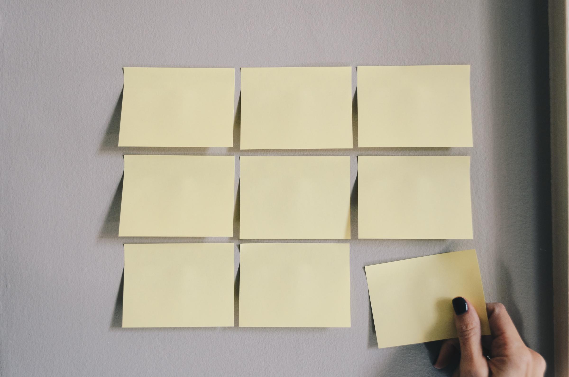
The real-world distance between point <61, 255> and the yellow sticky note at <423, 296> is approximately 33.1 cm.
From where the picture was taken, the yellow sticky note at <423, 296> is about 37.5 cm away.
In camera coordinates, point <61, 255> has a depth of 38.3 cm.
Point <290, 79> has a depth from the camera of 37.8 cm.
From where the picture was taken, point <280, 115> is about 37.6 cm away.
